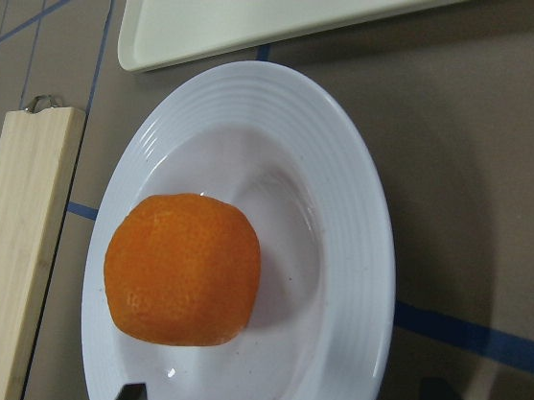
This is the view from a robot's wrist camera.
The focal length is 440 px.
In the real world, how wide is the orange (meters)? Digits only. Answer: 0.069
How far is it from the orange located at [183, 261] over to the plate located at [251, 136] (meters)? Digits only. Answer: 0.072
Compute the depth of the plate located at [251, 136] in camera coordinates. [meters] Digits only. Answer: 0.213
